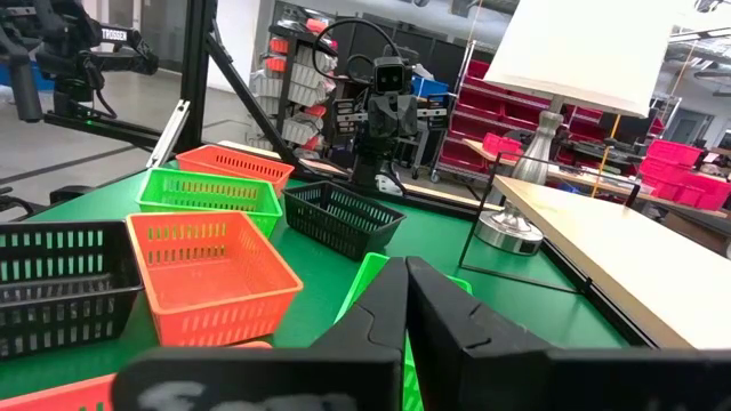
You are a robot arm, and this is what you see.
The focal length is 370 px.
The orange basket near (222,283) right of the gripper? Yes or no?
No
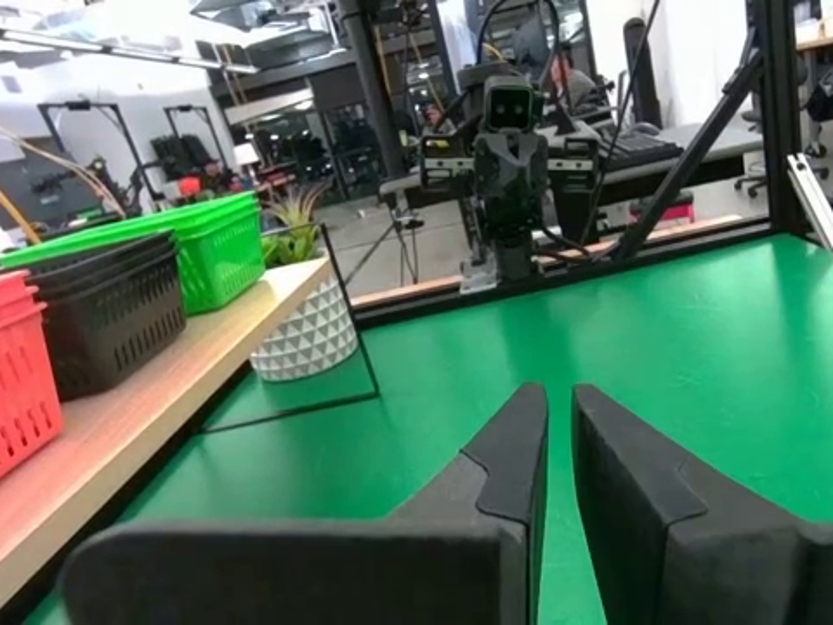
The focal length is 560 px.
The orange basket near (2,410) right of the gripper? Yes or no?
No
